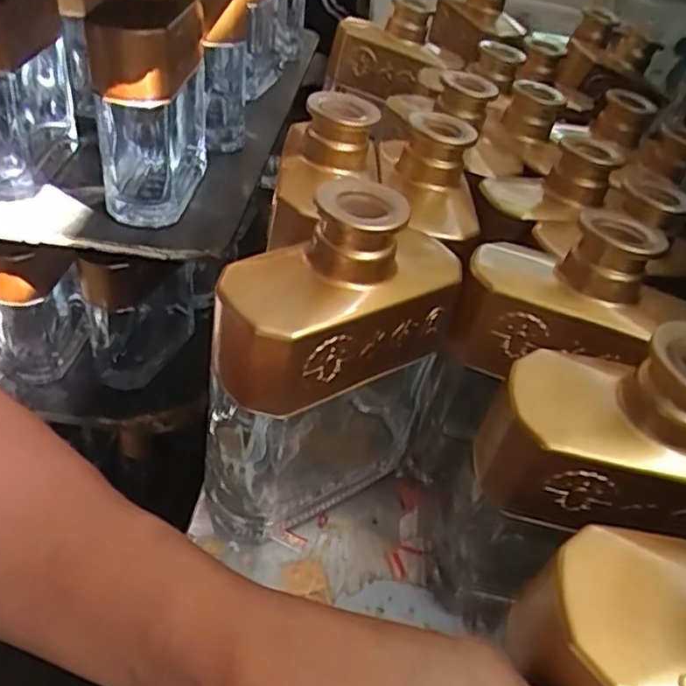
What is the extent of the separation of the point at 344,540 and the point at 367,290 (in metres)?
0.148

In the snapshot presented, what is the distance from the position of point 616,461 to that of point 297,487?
6.71 inches

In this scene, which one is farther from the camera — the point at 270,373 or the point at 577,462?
the point at 270,373

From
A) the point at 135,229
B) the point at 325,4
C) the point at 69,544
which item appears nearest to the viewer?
the point at 69,544

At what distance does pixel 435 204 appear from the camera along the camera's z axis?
352mm

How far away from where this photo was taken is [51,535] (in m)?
0.231

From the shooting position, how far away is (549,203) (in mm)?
387

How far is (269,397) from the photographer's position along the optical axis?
26.7 cm

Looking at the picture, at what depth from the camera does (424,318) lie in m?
0.292

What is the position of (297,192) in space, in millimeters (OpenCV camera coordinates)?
(-22, -73, 322)

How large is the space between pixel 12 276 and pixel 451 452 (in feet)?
1.168

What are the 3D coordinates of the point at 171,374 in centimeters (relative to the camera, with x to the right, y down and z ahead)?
(-15.6, 2.8, 60.1)

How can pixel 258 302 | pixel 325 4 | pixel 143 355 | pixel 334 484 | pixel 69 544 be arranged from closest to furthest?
pixel 69 544 < pixel 258 302 < pixel 334 484 < pixel 143 355 < pixel 325 4

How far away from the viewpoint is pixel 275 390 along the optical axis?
264mm

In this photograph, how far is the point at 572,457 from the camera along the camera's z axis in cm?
23.0

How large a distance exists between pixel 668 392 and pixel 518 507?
70 millimetres

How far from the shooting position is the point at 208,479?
0.333 metres

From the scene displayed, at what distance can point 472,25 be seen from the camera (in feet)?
1.908

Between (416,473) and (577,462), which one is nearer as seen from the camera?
(577,462)

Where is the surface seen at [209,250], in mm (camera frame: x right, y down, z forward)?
(-91, -63, 452)

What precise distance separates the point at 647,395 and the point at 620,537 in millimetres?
54

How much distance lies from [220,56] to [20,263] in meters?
0.225

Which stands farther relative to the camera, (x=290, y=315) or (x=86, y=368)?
(x=86, y=368)
